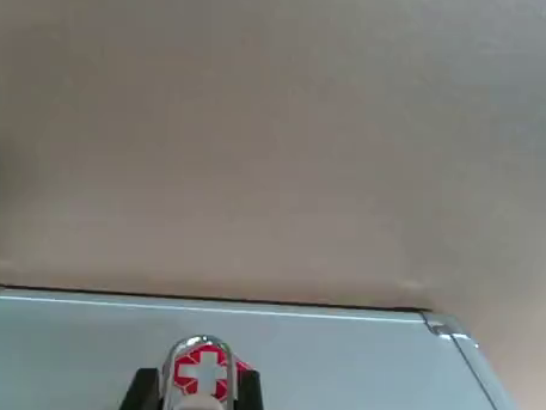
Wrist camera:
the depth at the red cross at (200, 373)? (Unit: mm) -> 178 mm
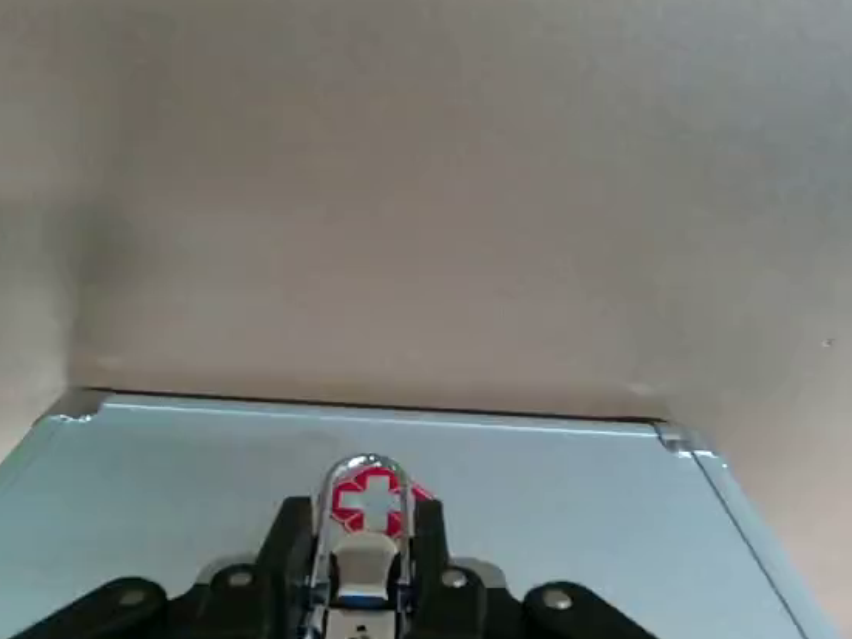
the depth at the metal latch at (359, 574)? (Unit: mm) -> 146 mm
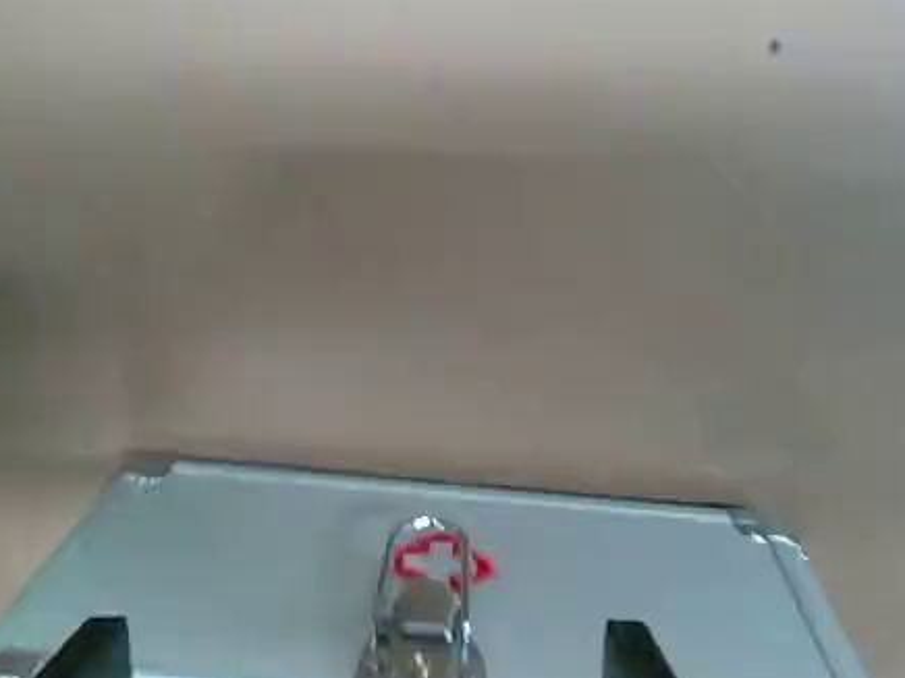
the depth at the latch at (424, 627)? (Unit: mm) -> 216 mm
